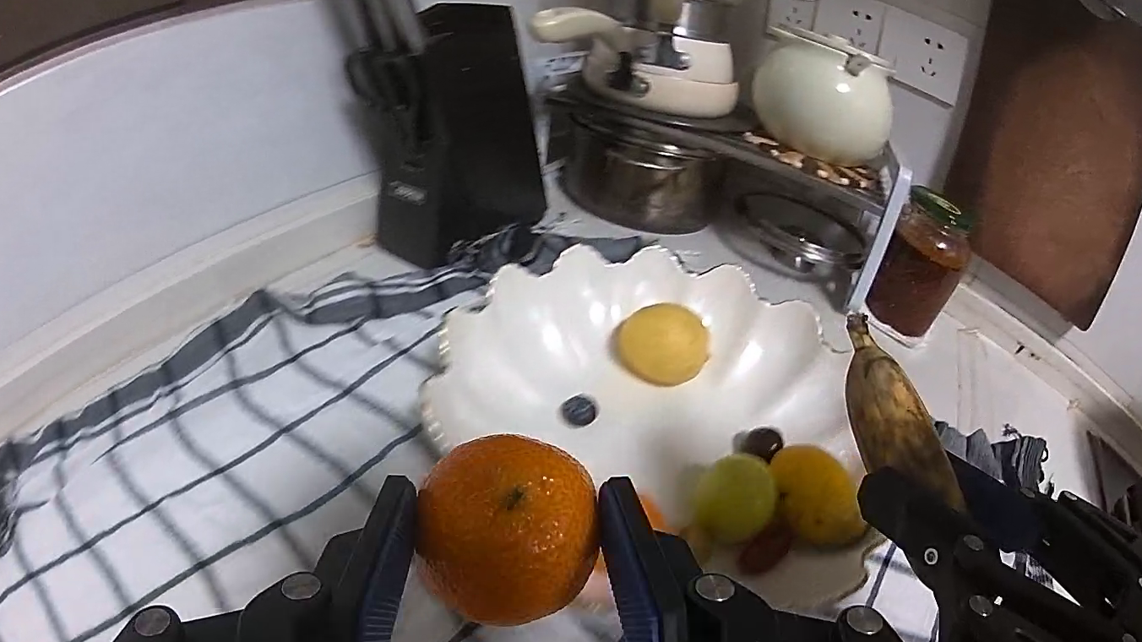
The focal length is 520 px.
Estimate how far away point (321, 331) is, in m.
0.391
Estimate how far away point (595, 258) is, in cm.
37.1
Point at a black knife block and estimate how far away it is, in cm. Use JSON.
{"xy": [463, 139], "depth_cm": 40.0}
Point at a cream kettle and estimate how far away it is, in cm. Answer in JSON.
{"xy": [822, 101], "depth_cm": 38.7}
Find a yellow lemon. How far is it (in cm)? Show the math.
Pixel: (663, 344)
Endpoints: (631, 313), (695, 377)
Size in the image = √((695 - 631)² + (377 - 313)²) = 91 px
Actual size ≈ 6.1 cm
Depth = focal length × actual size / size in the image = 520 × 6.1 / 91 = 34.9 cm
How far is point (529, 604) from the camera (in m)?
0.105
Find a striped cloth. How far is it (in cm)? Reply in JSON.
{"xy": [176, 460], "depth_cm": 28.6}
